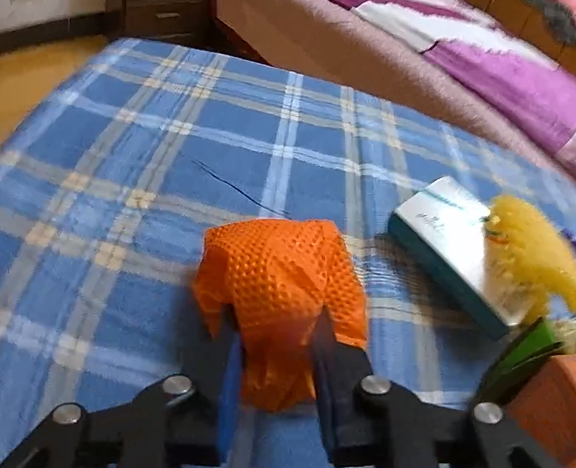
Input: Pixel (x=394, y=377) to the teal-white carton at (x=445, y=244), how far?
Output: Around 7.1 centimetres
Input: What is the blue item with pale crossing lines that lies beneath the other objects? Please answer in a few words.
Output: A checked cloth
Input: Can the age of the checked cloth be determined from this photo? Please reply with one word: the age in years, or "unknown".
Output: Unknown
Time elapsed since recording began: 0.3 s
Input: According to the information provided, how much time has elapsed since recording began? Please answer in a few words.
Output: 0.3 seconds
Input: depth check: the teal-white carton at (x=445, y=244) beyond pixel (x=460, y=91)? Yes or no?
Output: No
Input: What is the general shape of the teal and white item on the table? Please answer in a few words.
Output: A rectangular box
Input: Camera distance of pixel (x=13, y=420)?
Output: Around 9.3 centimetres
